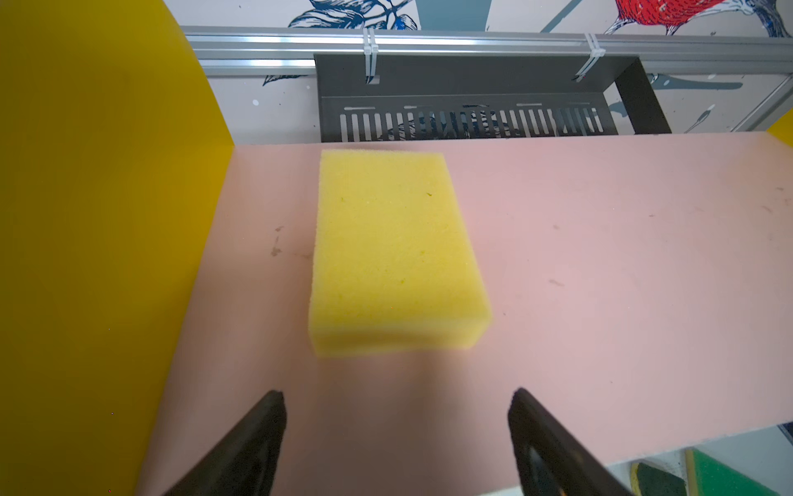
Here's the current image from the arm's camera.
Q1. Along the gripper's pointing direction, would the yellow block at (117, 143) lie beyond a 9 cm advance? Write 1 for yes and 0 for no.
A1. 0

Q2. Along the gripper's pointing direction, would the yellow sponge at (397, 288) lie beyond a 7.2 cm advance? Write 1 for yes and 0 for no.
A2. 0

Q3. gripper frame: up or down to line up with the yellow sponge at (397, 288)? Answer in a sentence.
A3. In the gripper frame, the vertical direction toward the yellow sponge at (397, 288) is up.

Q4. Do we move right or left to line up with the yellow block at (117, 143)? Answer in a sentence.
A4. Compared with the jaws, the yellow block at (117, 143) is off to the left.

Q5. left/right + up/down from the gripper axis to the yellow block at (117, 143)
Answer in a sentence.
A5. The alignment correction needed for the yellow block at (117, 143) in the tool frame is 9.5 cm to the left and 7.3 cm up.

